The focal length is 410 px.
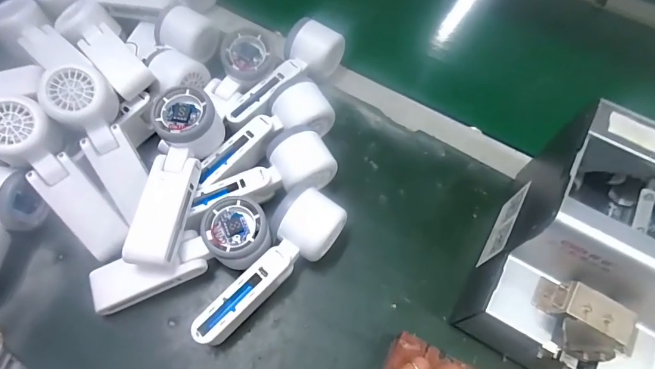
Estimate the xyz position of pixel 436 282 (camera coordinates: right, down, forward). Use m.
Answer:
(0.105, 0.094, 0.392)

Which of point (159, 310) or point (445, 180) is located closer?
point (159, 310)

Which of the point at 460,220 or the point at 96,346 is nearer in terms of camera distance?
the point at 96,346

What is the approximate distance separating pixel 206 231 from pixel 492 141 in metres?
0.332

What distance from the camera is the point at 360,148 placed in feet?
1.491

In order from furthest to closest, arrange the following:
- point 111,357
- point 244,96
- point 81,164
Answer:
point 244,96, point 81,164, point 111,357

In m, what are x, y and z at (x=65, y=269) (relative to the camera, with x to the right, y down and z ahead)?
(-0.244, 0.079, 0.373)

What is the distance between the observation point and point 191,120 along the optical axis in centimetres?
37.5

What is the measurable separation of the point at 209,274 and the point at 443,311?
0.224 metres

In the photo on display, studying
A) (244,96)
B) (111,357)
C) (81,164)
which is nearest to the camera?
(111,357)

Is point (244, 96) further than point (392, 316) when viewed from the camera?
Yes

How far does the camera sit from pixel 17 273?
379mm

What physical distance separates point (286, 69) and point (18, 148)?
0.264 metres

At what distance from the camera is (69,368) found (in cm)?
33.7

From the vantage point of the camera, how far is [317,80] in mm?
472

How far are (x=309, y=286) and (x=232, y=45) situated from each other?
26.6cm

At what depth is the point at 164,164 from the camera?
37.1 centimetres

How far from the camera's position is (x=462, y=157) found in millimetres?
447

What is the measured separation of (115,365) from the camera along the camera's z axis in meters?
0.344

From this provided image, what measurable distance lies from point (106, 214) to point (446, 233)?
13.13 inches

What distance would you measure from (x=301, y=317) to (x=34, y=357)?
0.228 m

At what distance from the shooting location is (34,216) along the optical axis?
383mm

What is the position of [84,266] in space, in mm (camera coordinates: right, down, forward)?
(-227, 76, 373)
